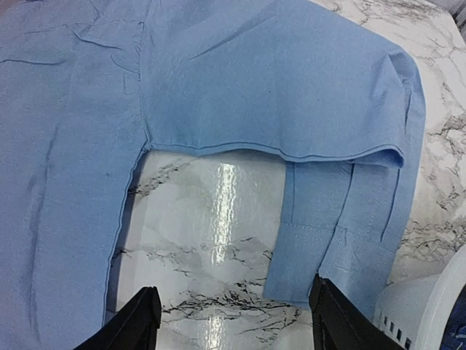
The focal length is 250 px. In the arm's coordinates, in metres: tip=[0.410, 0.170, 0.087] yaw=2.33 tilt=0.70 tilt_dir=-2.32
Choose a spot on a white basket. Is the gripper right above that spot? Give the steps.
White basket: pixel (413, 309)
Where the gripper would land: (234, 272)
Error right in the image ≈ 0.095 m
Error up in the image ≈ -0.019 m
Image right, in the arm's axes = (cos(yaw), sin(yaw)) = (cos(2.33), sin(2.33)) = (-0.688, 0.725)
Image up, in the arm's axes = (-sin(yaw), cos(yaw)) = (-0.725, -0.688)
Move = error right × image right + error up × image up = 0.095 × (-0.688, 0.725) + (-0.019) × (-0.725, -0.688) = (-0.052, 0.082) m
Target = tip + move = (0.410, 0.170) + (-0.052, 0.082) = (0.358, 0.252) m
Distance to move = √((-0.052)² + 0.082²) = 0.097 m
Lined up (within 0.02 m)? 0.097 ≥ 0.02, so no
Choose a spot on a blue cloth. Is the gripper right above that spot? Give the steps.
Blue cloth: pixel (111, 80)
Where the gripper would land: (234, 272)
Error right in the image ≈ -0.113 m
Error up in the image ≈ 0.165 m
Image right, in the arm's axes = (cos(yaw), sin(yaw)) = (cos(2.33), sin(2.33)) = (-0.688, 0.725)
Image up, in the arm's axes = (-sin(yaw), cos(yaw)) = (-0.725, -0.688)
Move = error right × image right + error up × image up = -0.113 × (-0.688, 0.725) + 0.165 × (-0.725, -0.688) = (-0.042, -0.195) m
Target = tip + move = (0.410, 0.170) + (-0.042, -0.195) = (0.368, -0.025) m
Distance to move = √((-0.042)² + (-0.195)²) = 0.199 m
Lined up (within 0.02 m)? 0.199 ≥ 0.02, so no
